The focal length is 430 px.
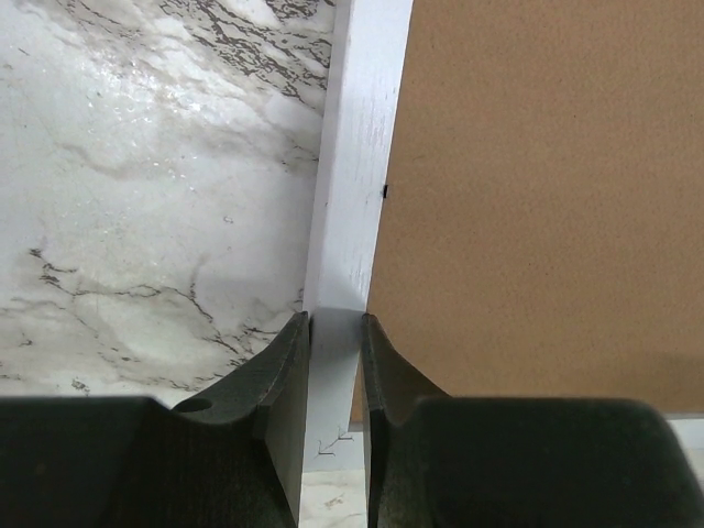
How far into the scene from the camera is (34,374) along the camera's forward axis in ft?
0.527

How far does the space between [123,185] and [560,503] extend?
0.522 ft

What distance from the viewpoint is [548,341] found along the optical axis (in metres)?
0.181

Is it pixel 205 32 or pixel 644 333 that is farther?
pixel 644 333

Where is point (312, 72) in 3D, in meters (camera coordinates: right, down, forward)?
(-0.015, -0.069, 0.151)

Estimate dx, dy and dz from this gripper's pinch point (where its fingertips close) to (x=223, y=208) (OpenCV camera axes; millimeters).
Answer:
(-42, -41, 9)

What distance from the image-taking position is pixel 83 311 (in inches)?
6.22

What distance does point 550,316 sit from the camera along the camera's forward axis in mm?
177

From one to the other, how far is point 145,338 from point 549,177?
6.53 inches

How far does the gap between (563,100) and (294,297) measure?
125 mm

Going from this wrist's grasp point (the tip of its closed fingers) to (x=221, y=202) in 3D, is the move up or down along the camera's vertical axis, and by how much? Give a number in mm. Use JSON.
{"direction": "up", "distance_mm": 43}

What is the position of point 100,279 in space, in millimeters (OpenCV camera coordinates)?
(-93, 4, 156)

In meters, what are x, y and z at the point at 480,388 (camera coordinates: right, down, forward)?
(0.052, 0.050, 0.181)

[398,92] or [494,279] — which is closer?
[398,92]

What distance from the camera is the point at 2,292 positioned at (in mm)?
150

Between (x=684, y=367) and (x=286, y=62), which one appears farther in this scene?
(x=684, y=367)

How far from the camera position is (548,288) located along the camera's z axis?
0.570ft

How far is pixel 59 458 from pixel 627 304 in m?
0.208

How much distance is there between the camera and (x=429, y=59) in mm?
142

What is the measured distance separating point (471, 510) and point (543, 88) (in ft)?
0.522

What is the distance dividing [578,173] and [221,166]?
0.437 feet

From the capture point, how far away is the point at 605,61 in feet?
0.509

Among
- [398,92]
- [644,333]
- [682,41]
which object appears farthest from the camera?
[644,333]

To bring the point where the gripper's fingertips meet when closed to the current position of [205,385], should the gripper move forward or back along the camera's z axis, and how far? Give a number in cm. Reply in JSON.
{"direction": "forward", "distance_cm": 2.8}

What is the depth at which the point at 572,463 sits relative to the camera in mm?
31

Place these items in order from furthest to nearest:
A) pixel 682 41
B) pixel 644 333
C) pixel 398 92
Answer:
pixel 644 333
pixel 682 41
pixel 398 92

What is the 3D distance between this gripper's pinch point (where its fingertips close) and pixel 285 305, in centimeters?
3.3
